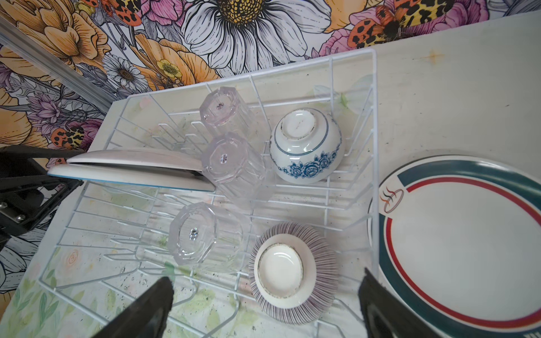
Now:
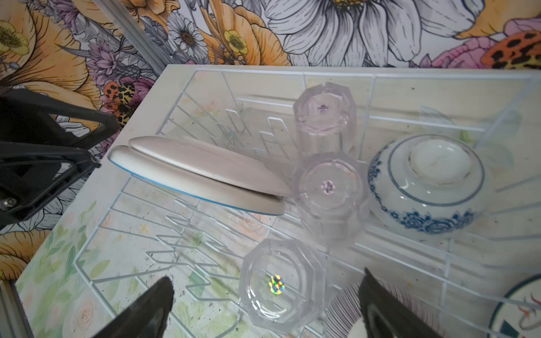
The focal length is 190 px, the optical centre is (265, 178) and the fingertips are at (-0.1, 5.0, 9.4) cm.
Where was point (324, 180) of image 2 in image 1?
[222, 155]
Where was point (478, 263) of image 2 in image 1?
[348, 190]
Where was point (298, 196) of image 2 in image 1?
[206, 169]
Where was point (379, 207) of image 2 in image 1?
[277, 169]
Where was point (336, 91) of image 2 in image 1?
[225, 91]
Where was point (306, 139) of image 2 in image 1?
[212, 131]
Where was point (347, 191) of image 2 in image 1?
[237, 158]
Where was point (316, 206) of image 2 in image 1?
[218, 173]
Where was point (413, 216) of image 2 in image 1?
[293, 166]
